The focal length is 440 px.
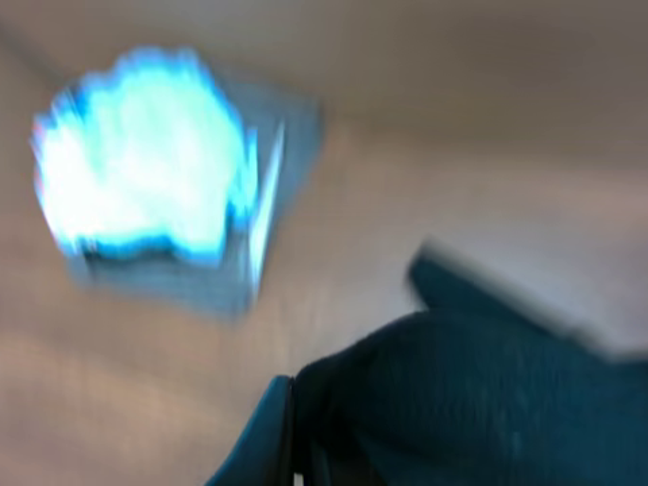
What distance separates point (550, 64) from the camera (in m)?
0.405

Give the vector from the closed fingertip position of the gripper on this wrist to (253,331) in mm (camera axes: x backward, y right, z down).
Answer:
(-411, -77, 69)

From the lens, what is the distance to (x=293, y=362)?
0.488 m

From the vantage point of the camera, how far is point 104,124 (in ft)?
1.507

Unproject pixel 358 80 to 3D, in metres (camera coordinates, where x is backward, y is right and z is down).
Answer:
(-0.487, 0.037, -0.180)

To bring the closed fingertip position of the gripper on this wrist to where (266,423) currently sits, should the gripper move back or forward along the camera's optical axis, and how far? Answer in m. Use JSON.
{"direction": "back", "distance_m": 0.025}

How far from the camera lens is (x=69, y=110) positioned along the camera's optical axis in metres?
0.455

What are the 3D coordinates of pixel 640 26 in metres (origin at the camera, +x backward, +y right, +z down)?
(-0.352, 0.246, -0.169)

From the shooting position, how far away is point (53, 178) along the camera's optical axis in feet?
1.466

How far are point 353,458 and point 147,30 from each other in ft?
1.793

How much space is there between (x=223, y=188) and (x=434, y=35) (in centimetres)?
24.6

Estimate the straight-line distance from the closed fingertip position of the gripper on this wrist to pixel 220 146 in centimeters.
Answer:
40.0

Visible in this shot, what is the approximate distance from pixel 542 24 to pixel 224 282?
0.387 meters

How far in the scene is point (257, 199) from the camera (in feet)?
1.662

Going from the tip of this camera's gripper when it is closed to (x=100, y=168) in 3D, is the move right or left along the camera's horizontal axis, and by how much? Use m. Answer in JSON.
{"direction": "left", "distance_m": 0.231}

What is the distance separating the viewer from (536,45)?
389 mm

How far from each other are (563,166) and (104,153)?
525 mm

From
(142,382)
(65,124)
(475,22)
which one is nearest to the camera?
(475,22)

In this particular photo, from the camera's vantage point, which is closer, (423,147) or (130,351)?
(130,351)

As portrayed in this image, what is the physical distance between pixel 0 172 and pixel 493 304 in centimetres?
69.9

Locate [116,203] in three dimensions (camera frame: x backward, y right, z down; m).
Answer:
(-0.451, -0.219, -0.042)

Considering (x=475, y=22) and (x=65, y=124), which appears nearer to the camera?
(x=475, y=22)

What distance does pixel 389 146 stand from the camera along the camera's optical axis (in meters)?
0.570

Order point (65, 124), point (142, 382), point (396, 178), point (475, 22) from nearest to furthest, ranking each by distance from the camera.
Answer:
point (475, 22)
point (65, 124)
point (142, 382)
point (396, 178)

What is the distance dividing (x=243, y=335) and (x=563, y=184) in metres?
0.415

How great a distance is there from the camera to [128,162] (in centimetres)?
45.2

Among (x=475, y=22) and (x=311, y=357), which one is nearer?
(x=475, y=22)
